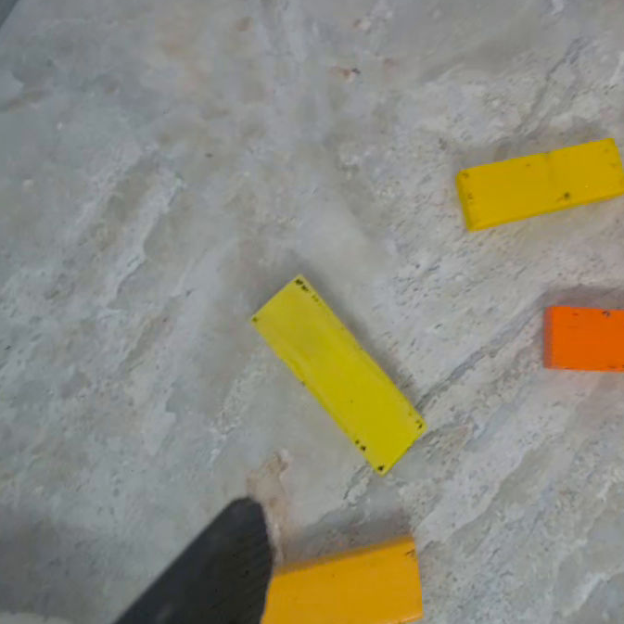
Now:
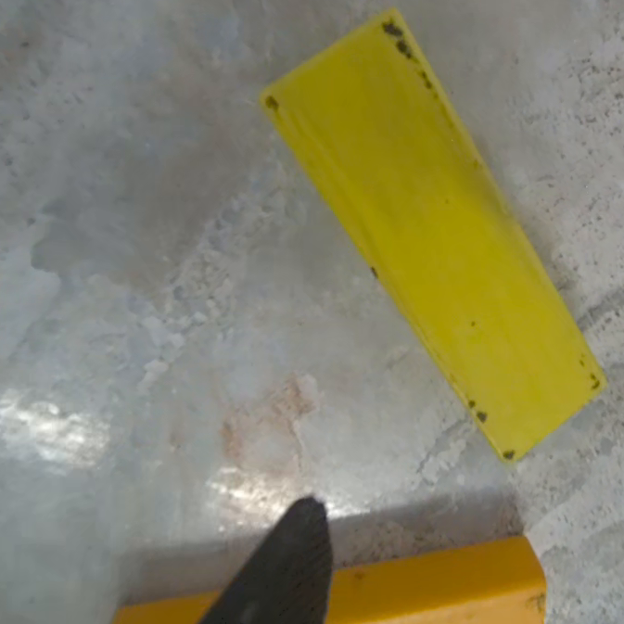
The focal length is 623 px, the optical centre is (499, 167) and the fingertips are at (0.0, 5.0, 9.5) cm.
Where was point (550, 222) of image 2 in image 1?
[393, 355]
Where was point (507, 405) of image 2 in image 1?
[372, 440]
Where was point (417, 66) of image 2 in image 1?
[310, 293]
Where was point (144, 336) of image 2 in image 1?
[210, 437]
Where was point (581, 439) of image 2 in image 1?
[434, 471]
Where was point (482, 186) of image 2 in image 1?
[348, 339]
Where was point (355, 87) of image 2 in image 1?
[288, 308]
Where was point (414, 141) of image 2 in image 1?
[315, 325]
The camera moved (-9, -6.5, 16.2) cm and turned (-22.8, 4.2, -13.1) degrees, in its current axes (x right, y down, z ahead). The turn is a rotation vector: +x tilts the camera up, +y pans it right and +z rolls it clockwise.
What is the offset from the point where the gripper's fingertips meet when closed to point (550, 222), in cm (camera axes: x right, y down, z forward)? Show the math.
Same point in image 1: (393, 355)
Lens distortion: small
Corrected for the turn = (393, 355) rotated by (22.8, -4.2, 13.1) degrees = (338, 71)
Disparity in x = 338 − 550 = -212 px
Pixels from centre = 338 − 499 = -161 px
Depth = (focal length × move right − pixels from centre × move ahead) / disparity = (623 × (-9) − (-161) × 16.2) / (-212) = (-5607 − (-2608.2)) / (-212) = -2998.8 / (-212) = 14.1 cm
Right of the camera = (x − centre x) × depth / focal length = (550 − 499) × 14.1 / 623 = 1.2 cm
Down from the camera = (y − centre y) × depth / focal length = (222 − 167) × 14.1 / 623 = 1.2 cm
Offset = (right, down, depth) − fingertips = (1.2, 1.2, 14.1) − (0.0, 5.0, 9.5) = (1.2, -3.8, 4.6) cm
Between the fingers? no
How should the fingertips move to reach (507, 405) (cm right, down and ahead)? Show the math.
Same point in image 1: (372, 440)
Lens distortion: small
Corrected for the turn = (372, 440) rotated by (22.8, -4.2, 13.1) degrees = (307, 143)
Disparity in y = 143 − 405 = -262 px
Pixels from centre = 143 − 167 = -24 px
Depth = (focal length × move down − pixels from centre × move ahead) / disparity = (623 × (-6.5) − (-24) × 16.2) / (-262) = (-4049.5 − (-388.8)) / (-262) = -3660.7 / (-262) = 14.0 cm
Right of the camera ≈ 0.2 cm
Down from the camera ≈ 5.0 cm
Offset = (right, down, depth) − fingertips = (0.2, 5.0, 14.0) − (0.0, 5.0, 9.5) = (0.2, 0.0, 4.5) cm
Between the fingers? no
